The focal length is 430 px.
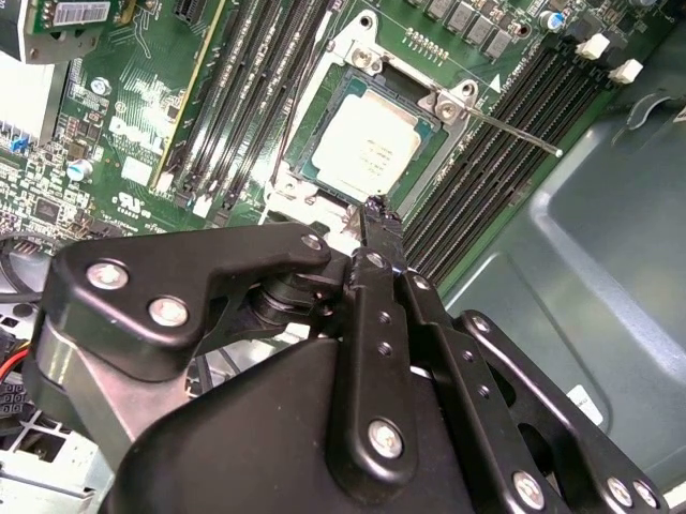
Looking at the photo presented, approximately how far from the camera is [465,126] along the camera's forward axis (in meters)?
0.20

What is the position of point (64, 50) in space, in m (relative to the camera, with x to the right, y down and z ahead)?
(-0.097, -0.072, 0.147)

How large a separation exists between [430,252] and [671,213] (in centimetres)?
11.2

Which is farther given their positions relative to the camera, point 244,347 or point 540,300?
point 244,347

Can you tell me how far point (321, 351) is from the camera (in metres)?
0.09

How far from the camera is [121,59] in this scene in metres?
0.19

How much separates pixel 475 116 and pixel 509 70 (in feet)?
0.08

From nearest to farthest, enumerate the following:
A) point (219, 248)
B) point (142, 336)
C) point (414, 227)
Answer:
1. point (142, 336)
2. point (219, 248)
3. point (414, 227)

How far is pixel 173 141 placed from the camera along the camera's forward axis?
17.8 cm

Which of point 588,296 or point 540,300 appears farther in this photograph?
point 540,300

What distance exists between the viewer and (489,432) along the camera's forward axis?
7.5 centimetres

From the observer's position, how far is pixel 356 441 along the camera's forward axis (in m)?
0.06

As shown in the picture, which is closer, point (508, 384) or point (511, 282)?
point (508, 384)

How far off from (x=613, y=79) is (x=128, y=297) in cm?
20.9

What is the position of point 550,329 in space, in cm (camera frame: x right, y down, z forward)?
(8.8, 3.1, 17.8)

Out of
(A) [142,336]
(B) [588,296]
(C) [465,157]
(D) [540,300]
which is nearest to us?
(A) [142,336]

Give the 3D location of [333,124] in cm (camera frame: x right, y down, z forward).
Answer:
(-0.4, -6.1, 19.7)

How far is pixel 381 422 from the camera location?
67 mm

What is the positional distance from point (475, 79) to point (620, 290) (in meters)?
0.11

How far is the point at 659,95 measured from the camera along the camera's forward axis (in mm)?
178

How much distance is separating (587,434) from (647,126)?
0.500 feet

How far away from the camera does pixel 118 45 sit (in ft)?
0.61

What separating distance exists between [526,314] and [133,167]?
20.5 centimetres
